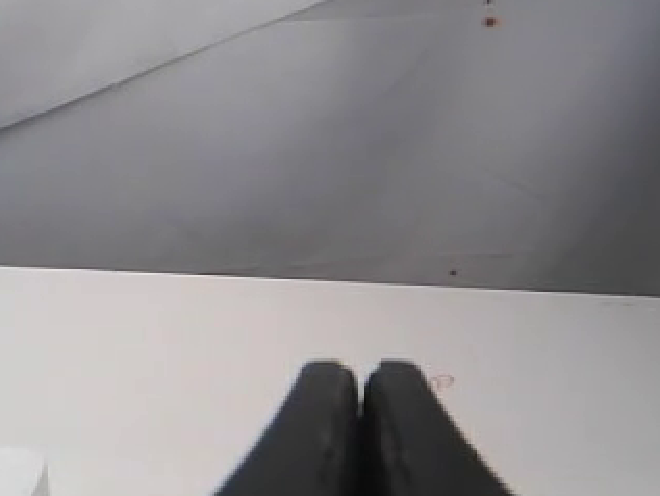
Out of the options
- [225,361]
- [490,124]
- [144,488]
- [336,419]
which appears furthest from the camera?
[490,124]

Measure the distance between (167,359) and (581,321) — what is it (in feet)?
0.844

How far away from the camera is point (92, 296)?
653 millimetres

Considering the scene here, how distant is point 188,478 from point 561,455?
0.181 metres

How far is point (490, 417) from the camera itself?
54.0 centimetres

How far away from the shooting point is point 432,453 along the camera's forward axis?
9.3cm

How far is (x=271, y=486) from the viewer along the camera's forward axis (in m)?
0.087

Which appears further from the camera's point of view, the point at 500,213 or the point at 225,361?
the point at 500,213

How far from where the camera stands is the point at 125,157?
2.411 feet

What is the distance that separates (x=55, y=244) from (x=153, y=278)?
0.123m

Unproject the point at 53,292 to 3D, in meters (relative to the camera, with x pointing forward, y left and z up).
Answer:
(0.657, 0.175, -0.028)

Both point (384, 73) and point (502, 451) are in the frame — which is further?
point (384, 73)

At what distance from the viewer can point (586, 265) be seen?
758mm

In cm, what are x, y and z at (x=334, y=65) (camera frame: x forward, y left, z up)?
(70.3, -0.3, 12.6)

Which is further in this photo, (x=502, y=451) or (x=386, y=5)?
(x=386, y=5)

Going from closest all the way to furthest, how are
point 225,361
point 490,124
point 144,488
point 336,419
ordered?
1. point 336,419
2. point 144,488
3. point 225,361
4. point 490,124

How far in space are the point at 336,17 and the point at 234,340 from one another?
0.235 metres

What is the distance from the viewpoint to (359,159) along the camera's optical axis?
731 mm

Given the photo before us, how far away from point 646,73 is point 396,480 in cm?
66.0

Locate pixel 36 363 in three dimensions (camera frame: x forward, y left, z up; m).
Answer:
(0.576, 0.162, -0.064)

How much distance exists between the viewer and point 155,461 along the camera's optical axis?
499 millimetres

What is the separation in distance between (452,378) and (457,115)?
21.7cm

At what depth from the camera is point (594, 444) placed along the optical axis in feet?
1.709
